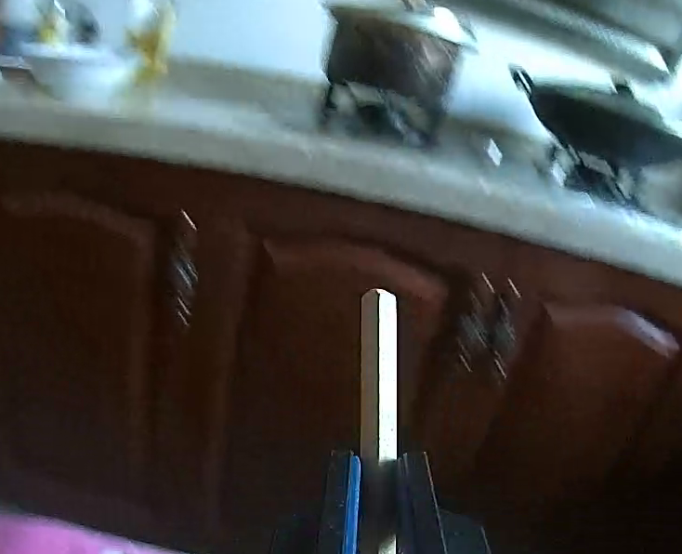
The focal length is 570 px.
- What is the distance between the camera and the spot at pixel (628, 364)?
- About 791 mm from the camera.
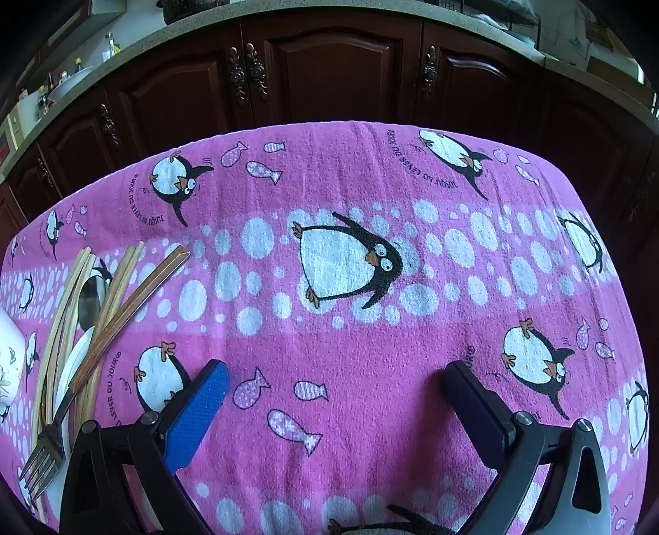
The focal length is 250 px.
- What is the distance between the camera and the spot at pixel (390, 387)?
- About 101 mm from the camera.
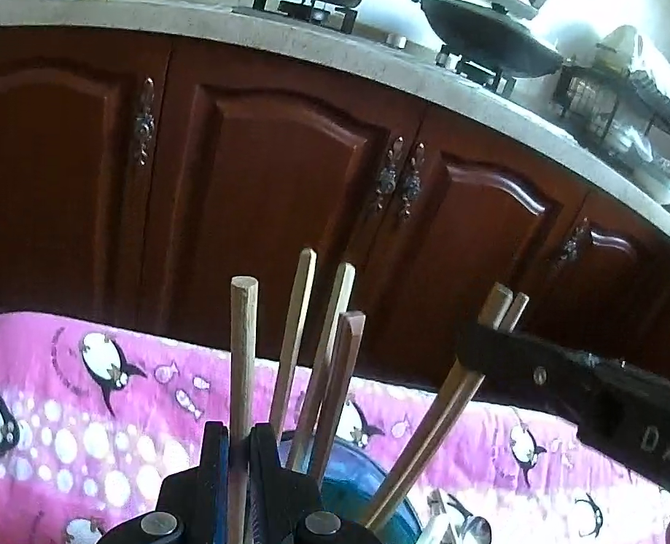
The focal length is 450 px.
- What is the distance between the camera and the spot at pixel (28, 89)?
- About 549 mm from the camera.
